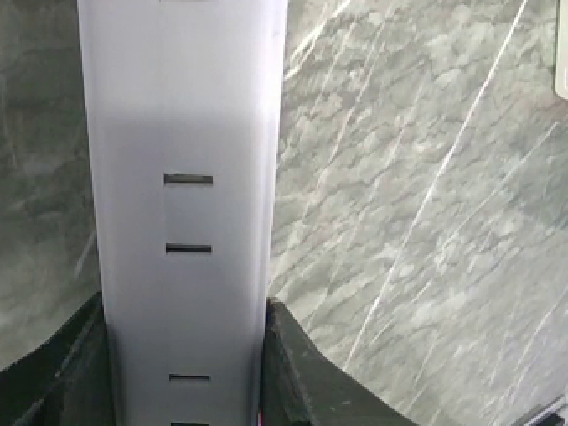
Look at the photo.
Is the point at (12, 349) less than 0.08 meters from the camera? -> no
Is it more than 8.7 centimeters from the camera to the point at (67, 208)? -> yes
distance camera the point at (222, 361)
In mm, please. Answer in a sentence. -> The distance from the camera to the point at (222, 361) is 125 millimeters.
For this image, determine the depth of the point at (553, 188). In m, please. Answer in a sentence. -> The point at (553, 188) has a depth from the camera of 0.385 meters.
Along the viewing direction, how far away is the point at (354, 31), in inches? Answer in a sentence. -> From the viewpoint of this photo, the point at (354, 31) is 8.7 inches away.
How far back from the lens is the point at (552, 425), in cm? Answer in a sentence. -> Relative to the camera, the point at (552, 425) sits at a depth of 58.5 centimeters.
